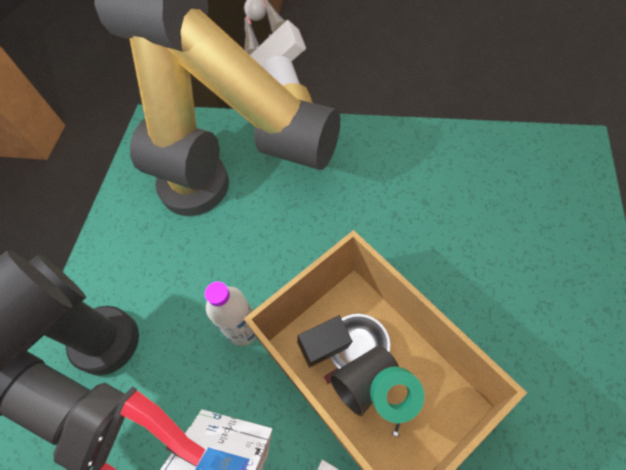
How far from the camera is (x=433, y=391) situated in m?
0.650

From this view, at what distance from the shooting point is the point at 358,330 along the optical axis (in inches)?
27.40

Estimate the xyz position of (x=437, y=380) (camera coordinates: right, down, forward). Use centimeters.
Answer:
(18.2, 21.1, 65.7)

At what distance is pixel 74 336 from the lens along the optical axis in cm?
61.8

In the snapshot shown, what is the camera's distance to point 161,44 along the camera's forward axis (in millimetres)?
616

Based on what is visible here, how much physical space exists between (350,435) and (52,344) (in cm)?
50.5

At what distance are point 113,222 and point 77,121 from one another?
4.447 ft

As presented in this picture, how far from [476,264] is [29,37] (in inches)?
99.10

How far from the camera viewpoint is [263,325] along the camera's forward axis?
64.9 cm

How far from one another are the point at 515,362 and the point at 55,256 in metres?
1.561

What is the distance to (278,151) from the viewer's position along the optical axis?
2.395 feet

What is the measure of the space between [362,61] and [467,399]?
165.4 centimetres

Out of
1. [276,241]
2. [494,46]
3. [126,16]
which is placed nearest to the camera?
[126,16]

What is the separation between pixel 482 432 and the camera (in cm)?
51.4

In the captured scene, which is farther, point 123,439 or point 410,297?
point 123,439

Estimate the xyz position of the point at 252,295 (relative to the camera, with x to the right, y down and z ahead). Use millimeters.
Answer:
(-101, 101, 752)

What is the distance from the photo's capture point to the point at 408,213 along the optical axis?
80.0cm

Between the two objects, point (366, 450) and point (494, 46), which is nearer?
point (366, 450)

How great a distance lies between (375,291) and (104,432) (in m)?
0.434

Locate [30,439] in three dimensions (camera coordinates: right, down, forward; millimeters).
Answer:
(-421, 304, 673)

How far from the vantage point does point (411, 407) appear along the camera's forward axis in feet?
1.859

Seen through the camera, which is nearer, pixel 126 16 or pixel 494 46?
pixel 126 16

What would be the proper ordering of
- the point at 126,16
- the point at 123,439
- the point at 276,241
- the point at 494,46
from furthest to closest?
the point at 494,46 → the point at 276,241 → the point at 123,439 → the point at 126,16
